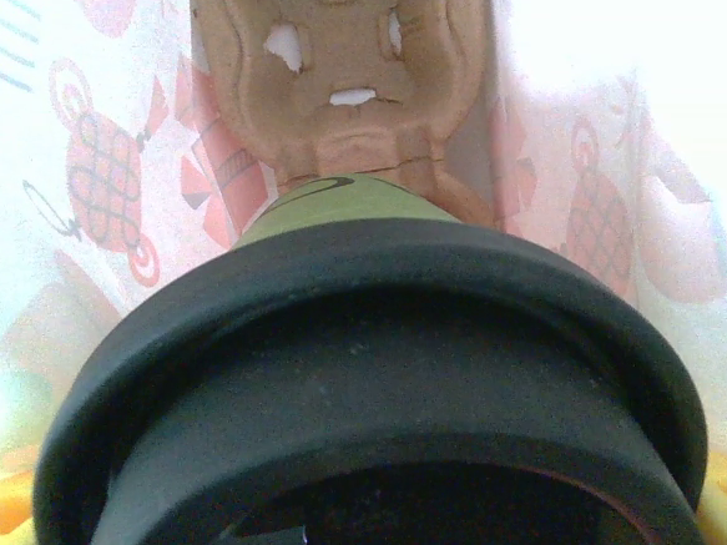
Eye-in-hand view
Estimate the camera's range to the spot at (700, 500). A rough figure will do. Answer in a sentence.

That's 7 centimetres.

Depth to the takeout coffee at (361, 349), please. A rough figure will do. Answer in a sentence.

It's roughly 5 centimetres from the lens.

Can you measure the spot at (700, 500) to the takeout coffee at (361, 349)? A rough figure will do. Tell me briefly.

About 5 centimetres, straight-line.

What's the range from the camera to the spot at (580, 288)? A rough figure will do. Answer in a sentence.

It's roughly 6 centimetres from the lens.

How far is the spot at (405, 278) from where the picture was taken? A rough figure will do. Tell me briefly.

About 5 centimetres from the camera.

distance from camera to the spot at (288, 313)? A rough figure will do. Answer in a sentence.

Its depth is about 6 centimetres.

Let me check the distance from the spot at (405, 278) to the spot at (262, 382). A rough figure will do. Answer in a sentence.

I'd say 2 centimetres.

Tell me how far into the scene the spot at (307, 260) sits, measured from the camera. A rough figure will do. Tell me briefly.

5 centimetres, roughly.

